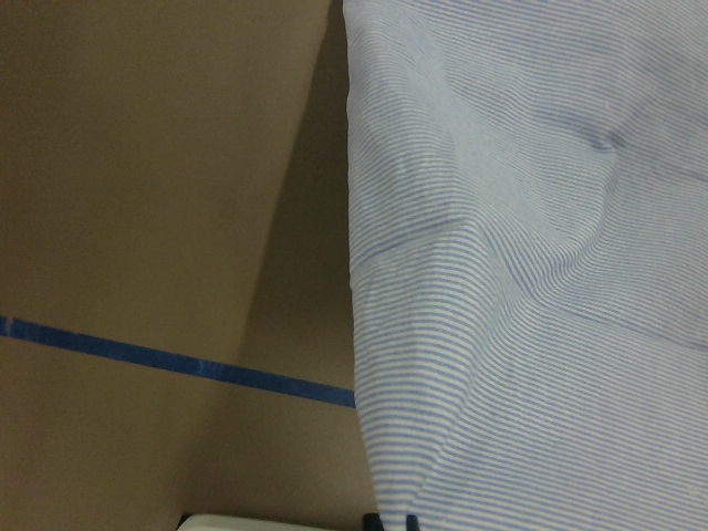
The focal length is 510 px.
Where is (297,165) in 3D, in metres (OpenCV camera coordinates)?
(-0.032, -0.057, 0.285)

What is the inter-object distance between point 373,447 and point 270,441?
0.466ft

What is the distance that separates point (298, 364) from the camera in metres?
0.30

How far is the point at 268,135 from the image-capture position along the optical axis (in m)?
0.28

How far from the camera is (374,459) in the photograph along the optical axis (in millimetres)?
174

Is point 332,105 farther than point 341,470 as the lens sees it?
No

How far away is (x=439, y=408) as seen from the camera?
0.606 ft

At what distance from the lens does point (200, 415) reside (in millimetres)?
291

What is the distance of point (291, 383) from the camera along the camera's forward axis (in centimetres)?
29.8

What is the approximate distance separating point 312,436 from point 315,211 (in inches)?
5.18

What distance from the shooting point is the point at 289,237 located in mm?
289

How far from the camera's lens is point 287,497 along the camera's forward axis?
304mm

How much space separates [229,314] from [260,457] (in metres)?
0.09

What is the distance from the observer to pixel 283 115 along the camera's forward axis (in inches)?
11.13

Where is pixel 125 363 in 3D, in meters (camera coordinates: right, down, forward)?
(-0.126, 0.052, 0.283)

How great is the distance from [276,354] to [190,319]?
0.05 m

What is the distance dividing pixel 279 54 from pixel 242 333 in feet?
0.51

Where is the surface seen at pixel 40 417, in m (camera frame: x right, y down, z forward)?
(-0.170, 0.081, 0.278)

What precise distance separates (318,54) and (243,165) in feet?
0.24

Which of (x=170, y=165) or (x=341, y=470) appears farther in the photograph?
(x=341, y=470)
